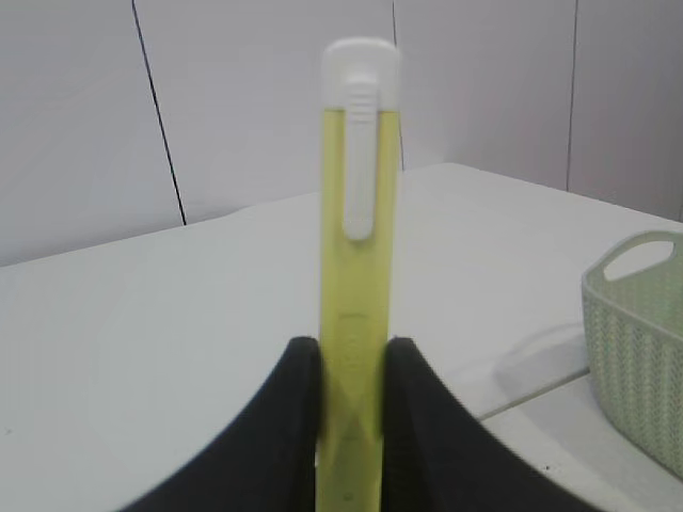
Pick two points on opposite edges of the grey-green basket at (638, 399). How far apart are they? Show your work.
Actual span ≈ 12.5 cm
Edges: (632, 238), (632, 441)
Span in pixels = 441 − 238 = 203 px
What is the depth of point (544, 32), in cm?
100.4
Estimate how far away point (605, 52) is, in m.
1.088
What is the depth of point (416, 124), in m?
0.950
